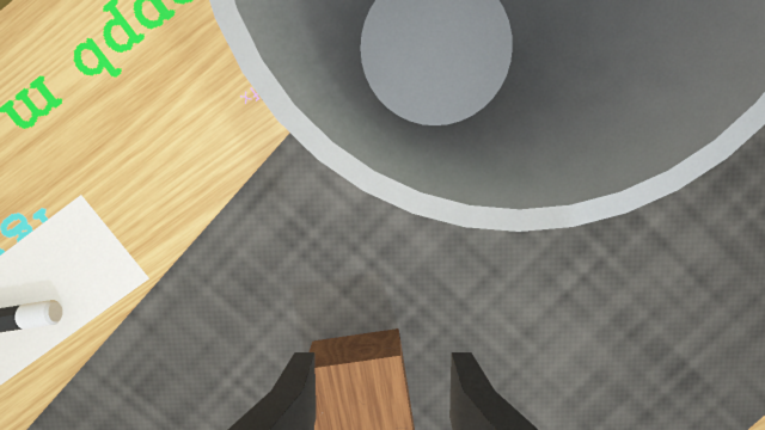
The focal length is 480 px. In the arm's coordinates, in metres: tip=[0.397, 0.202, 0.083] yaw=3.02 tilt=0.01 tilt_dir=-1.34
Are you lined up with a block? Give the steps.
Block: at (361, 382)
Where the gripper would land: (383, 312)
Error right in the picture: about -0.008 m
Error up in the picture: about -0.016 m
Picture right, in the arm's axes = (cos(yaw), sin(yaw)) = (cos(3.02), sin(3.02)) = (-0.993, 0.121)
Picture up, in the arm's axes = (-sin(yaw), cos(yaw)) = (-0.121, -0.993)
Move = error right * picture right + error up * picture up = -0.008 * (-0.993, 0.121) + (-0.016) * (-0.121, -0.993) = (0.010, 0.015) m
Goal = tip + move = (0.397, 0.202) + (0.010, 0.015) = (0.407, 0.217) m
Length of the move = sqrt(0.010^2 + 0.015^2) = 0.018 m
Lined up (within 0.02 m)? 0.018 < 0.02, so yes
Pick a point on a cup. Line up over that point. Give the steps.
Cup: at (508, 98)
Where the gripper would land: (383, 312)
Error right in the picture: about 0.040 m
Error up in the picture: about 0.079 m
Picture right, in the arm's axes = (cos(yaw), sin(yaw)) = (cos(3.02), sin(3.02)) = (-0.993, 0.121)
Picture up, in the arm's axes = (-sin(yaw), cos(yaw)) = (-0.121, -0.993)
Move = error right * picture right + error up * picture up = 0.040 * (-0.993, 0.121) + 0.079 * (-0.121, -0.993) = (-0.049, -0.074) m
Goal = tip + move = (0.397, 0.202) + (-0.049, -0.074) = (0.348, 0.128) m
Length of the move = sqrt((-0.049)^2 + (-0.074)^2) = 0.089 m
Lined up before the move (within 0.02 m)? 0.089 >= 0.02, so no
